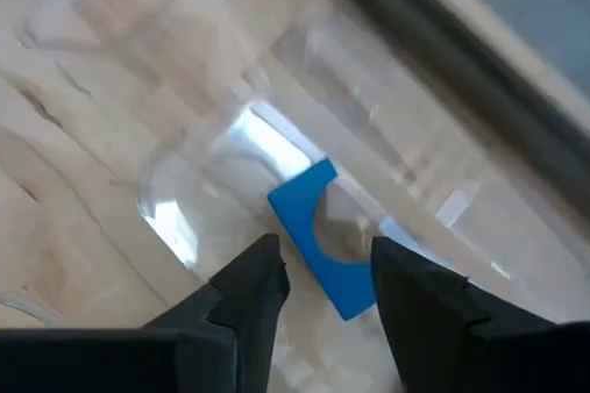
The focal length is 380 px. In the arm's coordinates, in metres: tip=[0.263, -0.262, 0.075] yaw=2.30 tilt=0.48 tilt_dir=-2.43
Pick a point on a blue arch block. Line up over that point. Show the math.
Blue arch block: at (310, 226)
Spot straight below the gripper: (317, 244)
Offset right in the picture ≈ -0.003 m
Offset up in the picture ≈ 0.008 m
Picture right, in the arm's axes = (cos(yaw), sin(yaw)) = (cos(2.30), sin(2.30)) = (-0.666, 0.746)
Picture up, in the arm's axes = (-sin(yaw), cos(yaw)) = (-0.746, -0.666)
Move = offset right * picture right + offset up * picture up = -0.003 * (-0.666, 0.746) + 0.008 * (-0.746, -0.666) = (-0.004, -0.008) m
New position = tip + move = (0.263, -0.262) + (-0.004, -0.008) = (0.259, -0.270) m
Length of the move = sqrt((-0.004)^2 + (-0.008)^2) = 0.009 m
Already lined up (within 0.02 m)? 0.009 < 0.02, so yes
